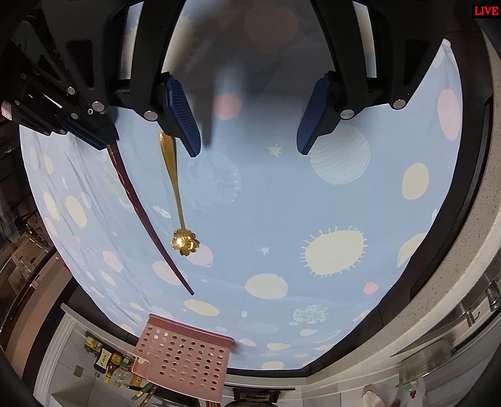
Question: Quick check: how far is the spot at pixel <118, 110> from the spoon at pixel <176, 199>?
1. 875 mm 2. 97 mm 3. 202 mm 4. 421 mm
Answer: 2

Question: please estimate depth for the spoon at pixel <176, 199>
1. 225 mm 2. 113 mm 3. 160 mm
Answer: 3

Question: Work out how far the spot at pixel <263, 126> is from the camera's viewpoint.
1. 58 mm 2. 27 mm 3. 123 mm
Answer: 3

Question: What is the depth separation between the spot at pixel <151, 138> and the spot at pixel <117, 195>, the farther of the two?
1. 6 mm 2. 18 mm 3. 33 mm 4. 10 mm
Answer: 3

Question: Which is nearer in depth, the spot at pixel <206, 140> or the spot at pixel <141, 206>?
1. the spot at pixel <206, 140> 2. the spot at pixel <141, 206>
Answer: 1

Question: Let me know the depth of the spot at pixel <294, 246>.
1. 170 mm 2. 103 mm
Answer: 1

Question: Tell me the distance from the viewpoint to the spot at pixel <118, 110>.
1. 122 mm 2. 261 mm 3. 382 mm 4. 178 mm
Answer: 1

